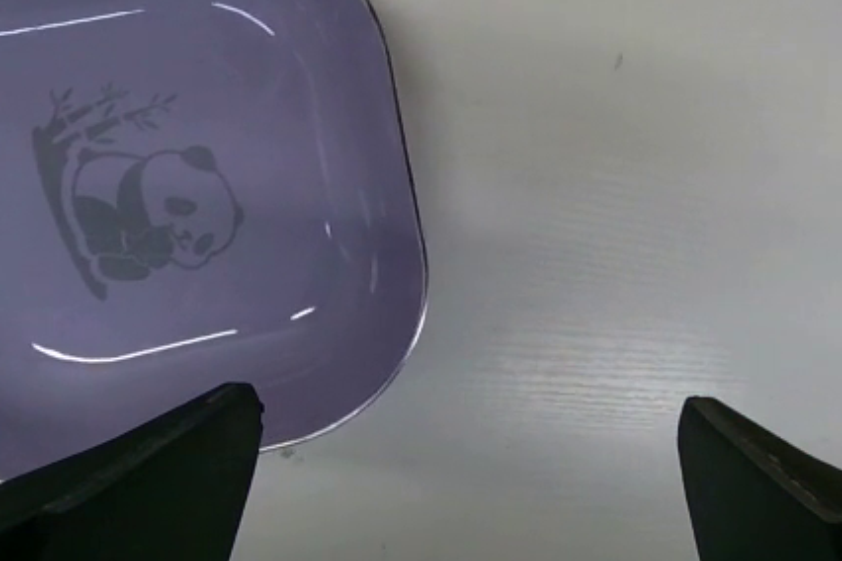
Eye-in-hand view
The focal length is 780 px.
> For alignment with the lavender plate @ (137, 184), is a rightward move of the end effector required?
No
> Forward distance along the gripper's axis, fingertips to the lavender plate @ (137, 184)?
It's 8.4 cm.
